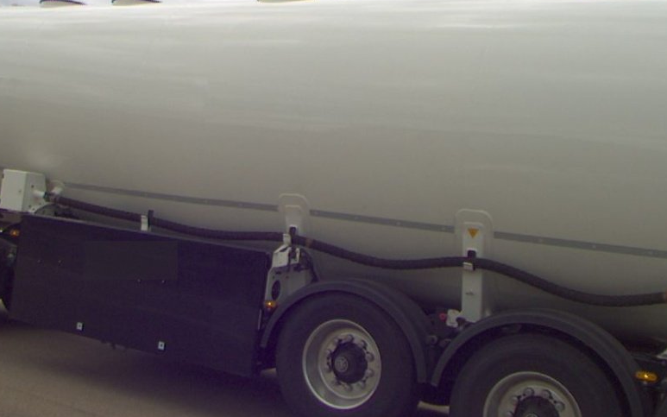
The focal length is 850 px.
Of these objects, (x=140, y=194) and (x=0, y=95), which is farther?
(x=0, y=95)

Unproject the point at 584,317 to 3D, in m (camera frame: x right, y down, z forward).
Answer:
(1.65, 0.69, 5.88)

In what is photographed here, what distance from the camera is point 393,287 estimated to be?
21.0 feet

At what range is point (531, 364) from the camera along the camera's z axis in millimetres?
5797

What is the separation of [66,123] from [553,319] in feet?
14.2

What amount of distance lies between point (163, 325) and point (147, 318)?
0.46 ft

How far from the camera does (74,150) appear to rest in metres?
7.33

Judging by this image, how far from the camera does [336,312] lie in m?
6.36

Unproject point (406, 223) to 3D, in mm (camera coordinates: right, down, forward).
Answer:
(492, 97, 5956)

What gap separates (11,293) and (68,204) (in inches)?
53.2

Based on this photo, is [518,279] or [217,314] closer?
[518,279]

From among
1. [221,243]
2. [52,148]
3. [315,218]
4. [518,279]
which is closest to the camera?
[518,279]

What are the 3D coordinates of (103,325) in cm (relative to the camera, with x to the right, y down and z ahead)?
(-189, 93, 679)

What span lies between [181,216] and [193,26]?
5.09ft

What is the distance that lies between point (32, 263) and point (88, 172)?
54.3 inches

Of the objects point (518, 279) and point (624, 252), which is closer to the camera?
point (624, 252)

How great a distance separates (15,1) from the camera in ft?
28.5

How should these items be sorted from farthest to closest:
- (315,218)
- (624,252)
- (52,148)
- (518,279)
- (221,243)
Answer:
(52,148)
(221,243)
(315,218)
(518,279)
(624,252)

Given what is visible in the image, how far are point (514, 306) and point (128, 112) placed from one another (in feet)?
11.2

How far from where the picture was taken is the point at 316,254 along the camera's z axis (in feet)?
21.2

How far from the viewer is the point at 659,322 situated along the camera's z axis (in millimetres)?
5669

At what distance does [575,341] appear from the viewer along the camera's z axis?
5745 millimetres

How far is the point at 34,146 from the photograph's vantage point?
7567mm
